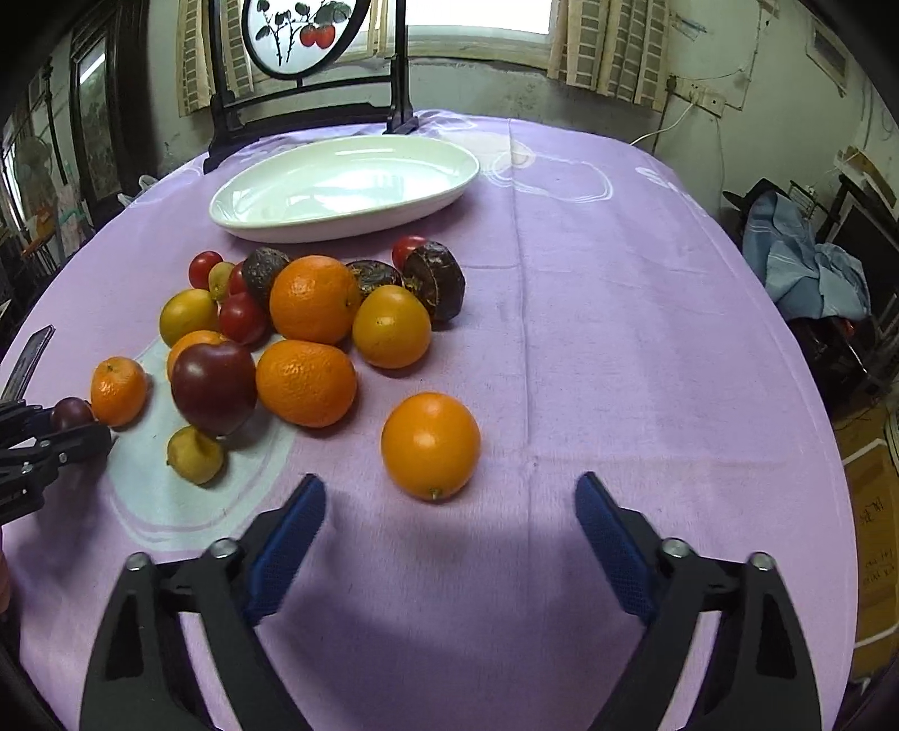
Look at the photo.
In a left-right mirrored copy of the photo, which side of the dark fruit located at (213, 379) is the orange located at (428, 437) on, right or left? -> left
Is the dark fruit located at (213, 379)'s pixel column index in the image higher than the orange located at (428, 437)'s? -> no
